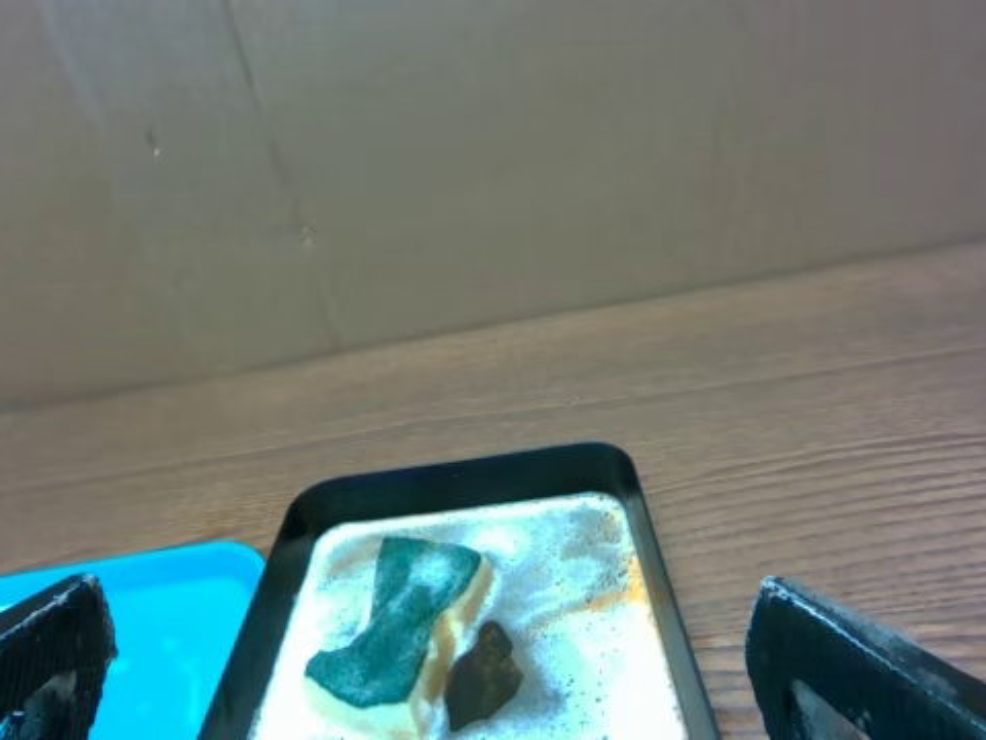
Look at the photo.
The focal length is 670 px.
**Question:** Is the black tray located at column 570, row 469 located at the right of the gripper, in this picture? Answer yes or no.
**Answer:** Yes

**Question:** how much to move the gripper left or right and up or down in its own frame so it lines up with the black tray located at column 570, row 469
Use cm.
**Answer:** It's 7.7 centimeters to the right and 13.0 centimeters down.

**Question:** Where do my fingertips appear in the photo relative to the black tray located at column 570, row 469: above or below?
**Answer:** In the photo, the fingertips are below the black tray located at column 570, row 469.

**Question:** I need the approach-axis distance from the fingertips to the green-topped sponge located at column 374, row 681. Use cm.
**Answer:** Roughly 11.6 centimeters ahead of the tips.

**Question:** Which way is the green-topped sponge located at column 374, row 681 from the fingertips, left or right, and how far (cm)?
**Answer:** Something like 2.1 centimeters to the left.

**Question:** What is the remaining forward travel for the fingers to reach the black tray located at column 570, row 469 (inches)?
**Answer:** 9.3 inches more.

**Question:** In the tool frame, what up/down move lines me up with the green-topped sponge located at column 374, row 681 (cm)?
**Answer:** It's 15.2 centimeters down.

